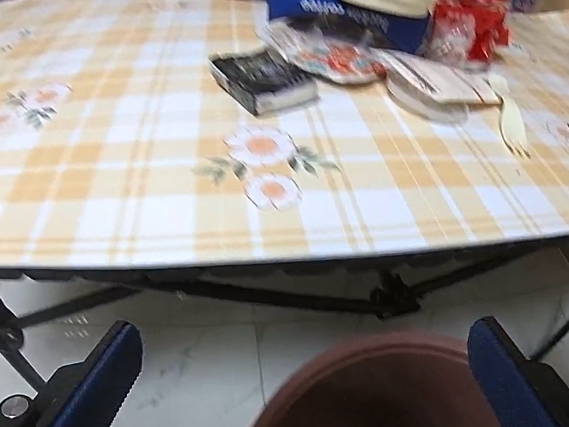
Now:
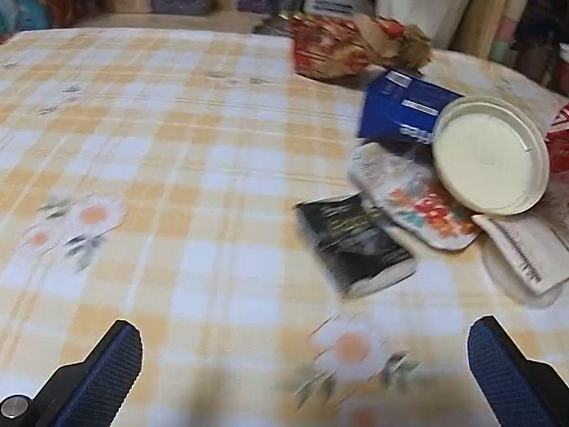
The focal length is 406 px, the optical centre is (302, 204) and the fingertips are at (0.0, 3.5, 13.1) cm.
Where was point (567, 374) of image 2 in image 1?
[481, 171]
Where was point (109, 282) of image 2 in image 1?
[58, 131]
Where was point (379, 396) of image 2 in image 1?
[287, 175]
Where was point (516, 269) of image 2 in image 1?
[410, 84]
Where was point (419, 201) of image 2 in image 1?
[324, 56]
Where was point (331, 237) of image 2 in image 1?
[240, 73]
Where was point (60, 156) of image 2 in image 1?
[16, 71]
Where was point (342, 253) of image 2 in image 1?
[252, 85]
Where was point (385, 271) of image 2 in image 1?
[288, 90]
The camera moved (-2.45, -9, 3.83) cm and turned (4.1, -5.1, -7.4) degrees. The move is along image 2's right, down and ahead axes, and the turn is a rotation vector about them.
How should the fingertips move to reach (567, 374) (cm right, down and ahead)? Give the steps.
Match in image 1: (481, 171)
Lens distortion: too large to triangulate
Depth ≈ 18.9 cm
Right of the camera ≈ 15.9 cm
Down from the camera ≈ 10.1 cm
Offset = (right, down, depth) - fingertips = (15.9, 10.1, 18.9) - (0.0, 3.5, 13.1) = (15.9, 6.6, 5.8) cm
Between the fingers? no
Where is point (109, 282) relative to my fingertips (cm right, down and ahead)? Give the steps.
Match in image 1: (58, 131)
Lens distortion: too large to triangulate
Depth ≈ 19.8 cm
Right of the camera ≈ -10.4 cm
Down from the camera ≈ 4.2 cm
Offset = (right, down, depth) - fingertips = (-10.4, 4.2, 19.8) - (0.0, 3.5, 13.1) = (-10.4, 0.7, 6.7) cm
Between the fingers? no
